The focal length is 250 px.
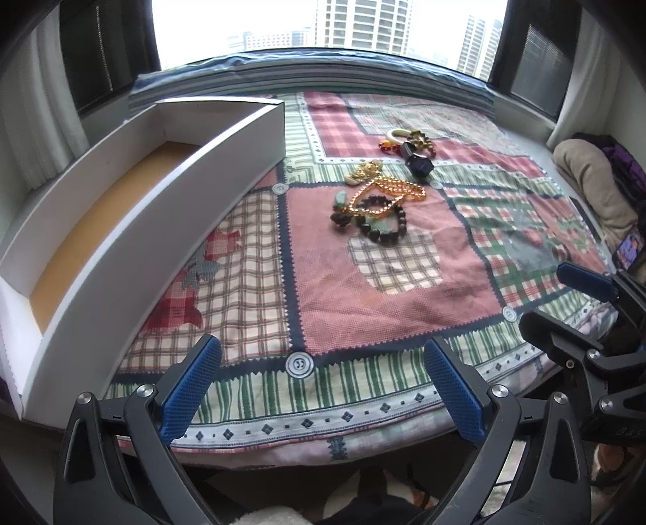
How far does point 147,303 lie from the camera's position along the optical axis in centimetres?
21.6

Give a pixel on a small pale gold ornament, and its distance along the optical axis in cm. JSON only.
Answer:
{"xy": [365, 172], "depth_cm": 36.3}

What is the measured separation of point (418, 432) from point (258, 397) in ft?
0.473

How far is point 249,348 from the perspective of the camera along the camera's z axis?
20.2 cm

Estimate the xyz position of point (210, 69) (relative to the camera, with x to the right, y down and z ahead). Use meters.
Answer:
(-0.304, -0.548, 0.475)

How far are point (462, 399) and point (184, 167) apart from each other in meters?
0.269

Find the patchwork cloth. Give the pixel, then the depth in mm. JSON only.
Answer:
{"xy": [331, 283], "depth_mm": 254}

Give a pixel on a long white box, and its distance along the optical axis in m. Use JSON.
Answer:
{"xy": [170, 226], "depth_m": 0.215}

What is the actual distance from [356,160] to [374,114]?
23.8 cm

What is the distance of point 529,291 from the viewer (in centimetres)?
25.5

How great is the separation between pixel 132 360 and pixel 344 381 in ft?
0.693

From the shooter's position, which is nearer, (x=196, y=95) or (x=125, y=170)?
(x=125, y=170)

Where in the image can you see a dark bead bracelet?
[378, 226]

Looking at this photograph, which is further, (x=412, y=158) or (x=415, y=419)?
(x=412, y=158)

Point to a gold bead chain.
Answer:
[388,194]

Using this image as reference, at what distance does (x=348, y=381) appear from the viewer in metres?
0.196

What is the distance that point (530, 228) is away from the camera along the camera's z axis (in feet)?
1.066

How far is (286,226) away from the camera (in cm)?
29.3

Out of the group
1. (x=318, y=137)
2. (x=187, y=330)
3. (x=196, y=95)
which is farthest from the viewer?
(x=196, y=95)

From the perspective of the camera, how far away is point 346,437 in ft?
0.563

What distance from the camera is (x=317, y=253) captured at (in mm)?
275

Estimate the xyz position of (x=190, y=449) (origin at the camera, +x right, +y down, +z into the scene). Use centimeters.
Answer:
(-11.1, 15.5, 14.9)
